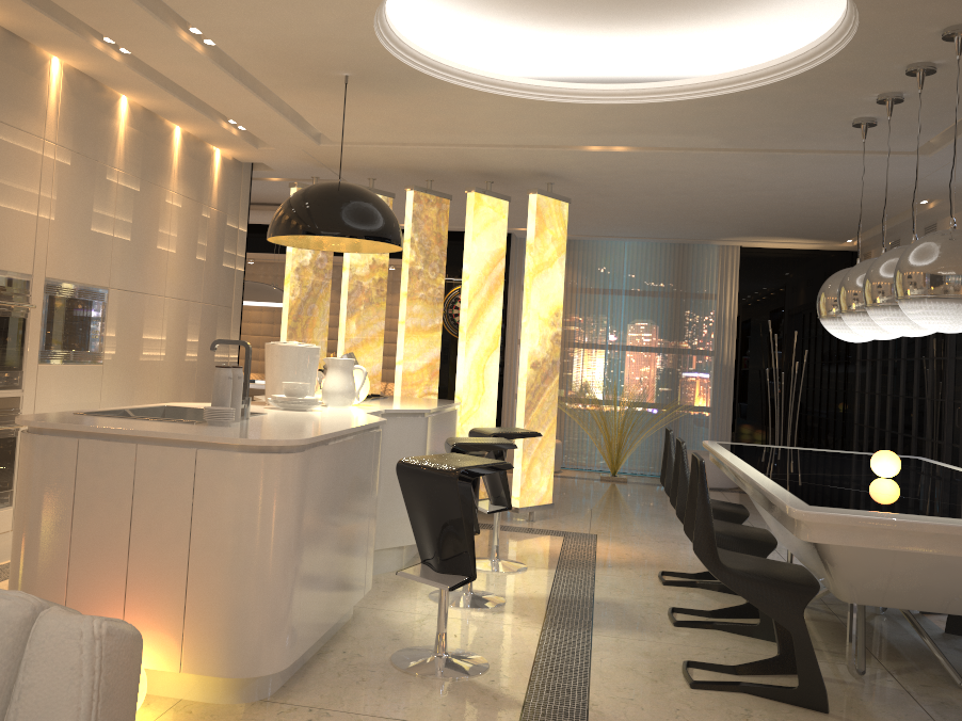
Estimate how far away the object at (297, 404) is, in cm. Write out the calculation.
Endpoints: (267, 402), (321, 405)
Real size ≈ 25.8 cm
Size in the image = √((321 - 267)² + (405 - 402)²) = 54 px
Focal length ≈ 950 px
Depth = focal length × real size / size in the image = 950 × 25.8 / 54 = 453.9 cm
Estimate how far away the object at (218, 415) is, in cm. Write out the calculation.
Endpoints: (202, 415), (237, 418)
Real size ≈ 12.4 cm
Size in the image = √((237 - 202)² + (418 - 415)²) = 35 px
Depth = focal length × real size / size in the image = 950 × 12.4 / 35 = 336.6 cm
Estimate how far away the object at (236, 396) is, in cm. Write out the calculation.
Endpoints: (237, 366), (237, 420)
Real size ≈ 20.5 cm
Size in the image = 420 - 366 = 54 px
Depth = focal length × real size / size in the image = 950 × 20.5 / 54 = 360.6 cm
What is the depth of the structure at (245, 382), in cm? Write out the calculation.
Endpoints: (212, 342), (248, 416)
Real size ≈ 32.4 cm
Size in the image = √((248 - 212)² + (416 - 342)²) = 82 px
Depth = focal length × real size / size in the image = 950 × 32.4 / 82 = 375.4 cm
